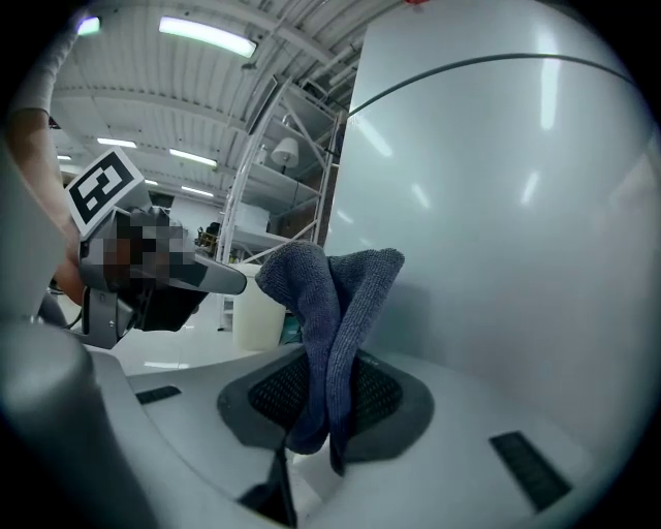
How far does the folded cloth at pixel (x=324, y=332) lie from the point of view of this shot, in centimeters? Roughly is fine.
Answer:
Approx. 8 centimeters
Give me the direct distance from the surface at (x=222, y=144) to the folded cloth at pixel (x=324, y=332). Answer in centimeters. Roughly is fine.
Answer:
Approx. 439 centimeters
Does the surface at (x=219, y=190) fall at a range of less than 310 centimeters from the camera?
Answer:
No
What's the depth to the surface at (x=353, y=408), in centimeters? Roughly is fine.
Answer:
Approx. 8 centimeters
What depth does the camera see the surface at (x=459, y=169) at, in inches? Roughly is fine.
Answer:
Approx. 3 inches
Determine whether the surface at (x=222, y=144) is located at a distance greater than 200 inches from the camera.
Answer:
No
